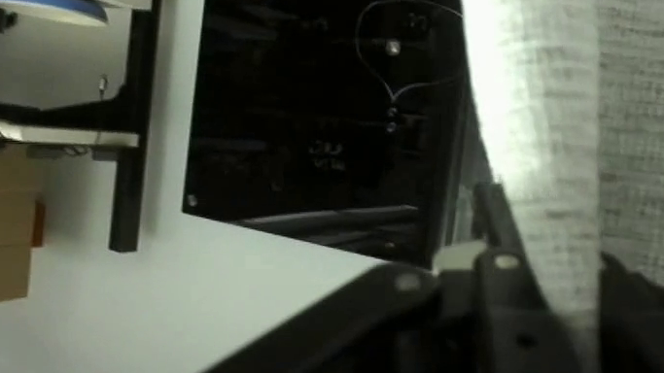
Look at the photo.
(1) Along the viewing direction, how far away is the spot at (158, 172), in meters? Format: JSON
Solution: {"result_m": 1.93}
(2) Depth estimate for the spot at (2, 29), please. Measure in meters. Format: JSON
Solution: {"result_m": 2.34}
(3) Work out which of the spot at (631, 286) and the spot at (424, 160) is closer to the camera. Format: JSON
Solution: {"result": "spot at (631, 286)"}
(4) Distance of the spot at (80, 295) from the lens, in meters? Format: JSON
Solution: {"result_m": 2.10}
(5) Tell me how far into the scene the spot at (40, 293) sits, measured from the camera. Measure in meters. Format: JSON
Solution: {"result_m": 2.20}
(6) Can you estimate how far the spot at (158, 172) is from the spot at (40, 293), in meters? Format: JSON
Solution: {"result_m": 0.60}
